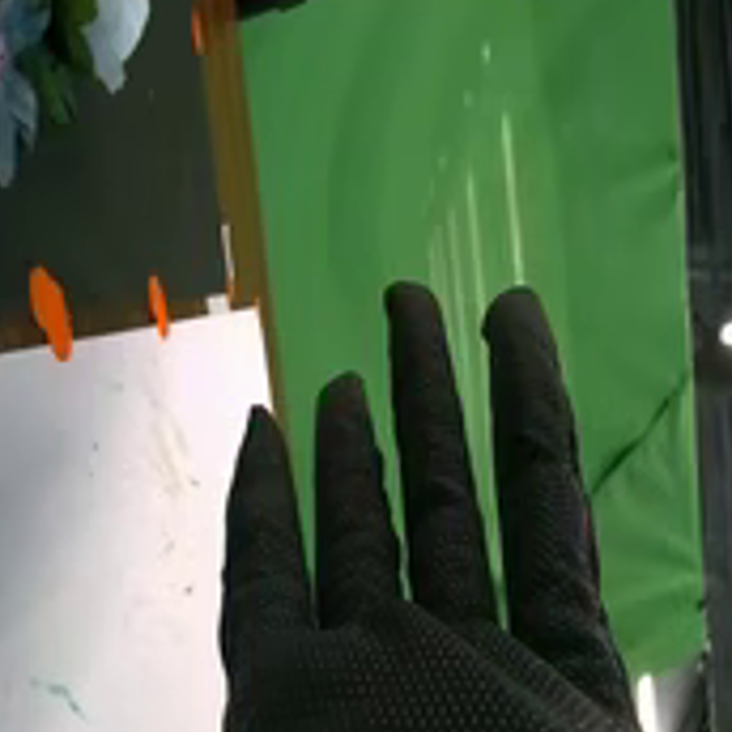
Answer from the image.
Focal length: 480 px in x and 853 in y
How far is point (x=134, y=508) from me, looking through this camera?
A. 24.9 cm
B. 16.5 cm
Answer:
A.
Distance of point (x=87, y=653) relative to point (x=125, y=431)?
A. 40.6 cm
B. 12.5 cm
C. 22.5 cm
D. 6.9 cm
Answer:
D.
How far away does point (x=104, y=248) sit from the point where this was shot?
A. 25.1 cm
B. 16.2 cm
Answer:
A.
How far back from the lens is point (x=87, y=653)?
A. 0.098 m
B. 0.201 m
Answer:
B.
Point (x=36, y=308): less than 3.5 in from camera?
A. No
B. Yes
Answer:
A.
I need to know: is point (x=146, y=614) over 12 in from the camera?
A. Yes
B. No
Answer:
B.
